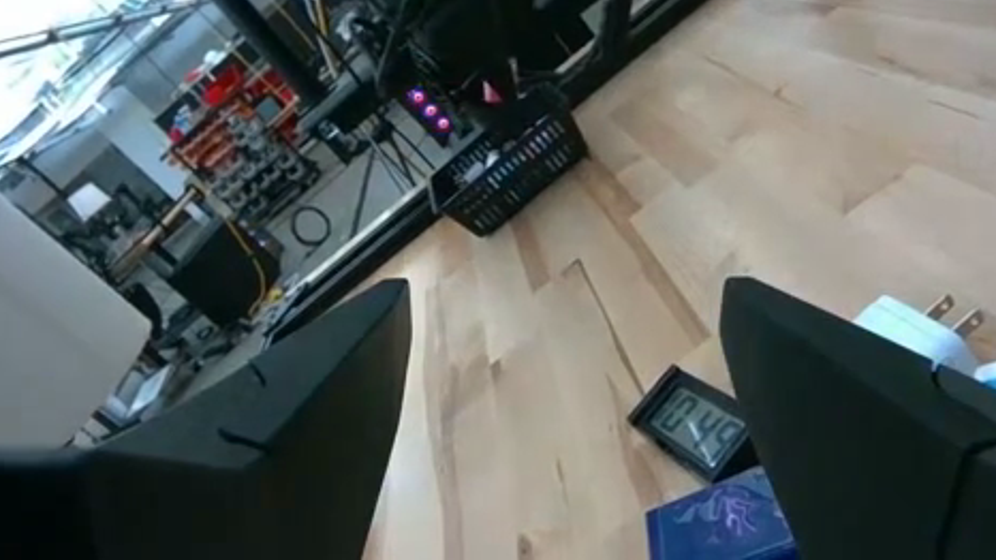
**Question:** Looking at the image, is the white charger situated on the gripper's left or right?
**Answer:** right

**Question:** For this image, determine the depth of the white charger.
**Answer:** 241 mm

